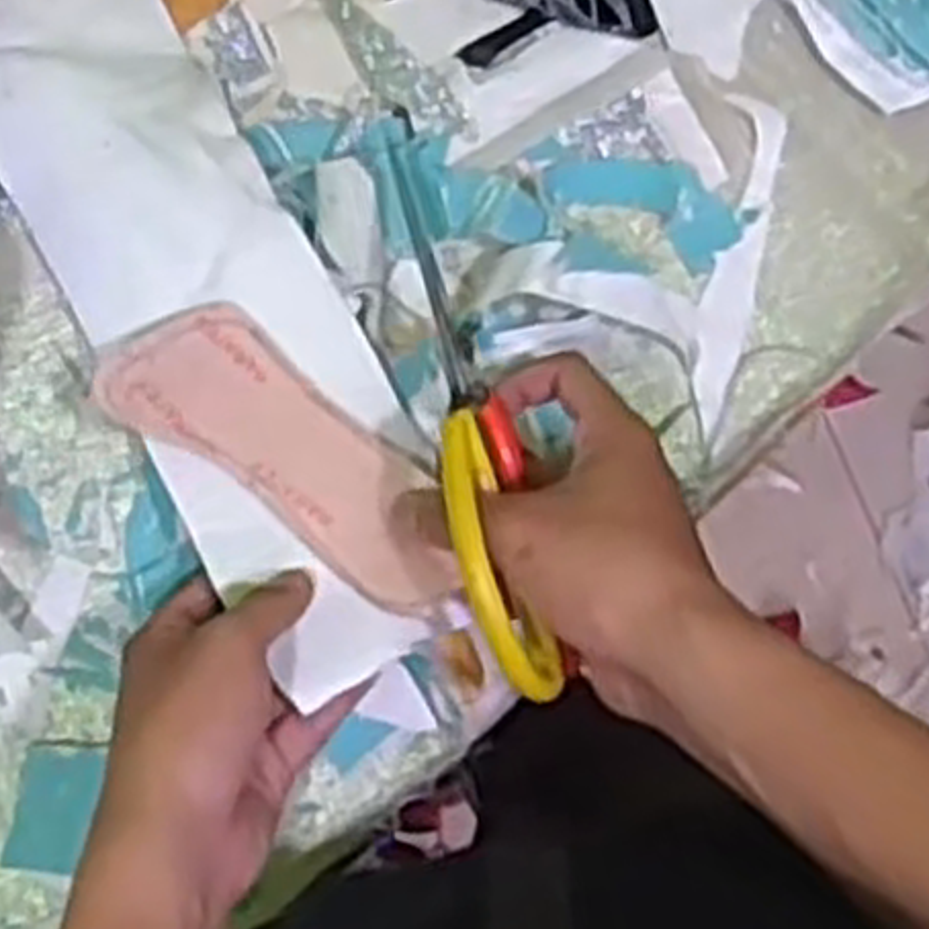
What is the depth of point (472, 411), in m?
0.576
